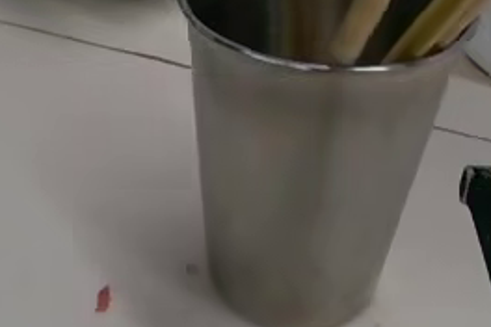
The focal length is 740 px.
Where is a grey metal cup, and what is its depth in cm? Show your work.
Location: (313, 145)
Opposite edges: (199, 144), (433, 117)
Span in pixels = sqrt((433 - 199)**2 + (144 - 117)**2) = 236 px
Actual span ~ 5.4 cm
Distance from the camera = focal length * actual span / span in pixels = 740 * 5.4 / 236 = 16.9 cm
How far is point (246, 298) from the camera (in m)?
0.194
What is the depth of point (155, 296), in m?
0.207
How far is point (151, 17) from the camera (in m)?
0.338
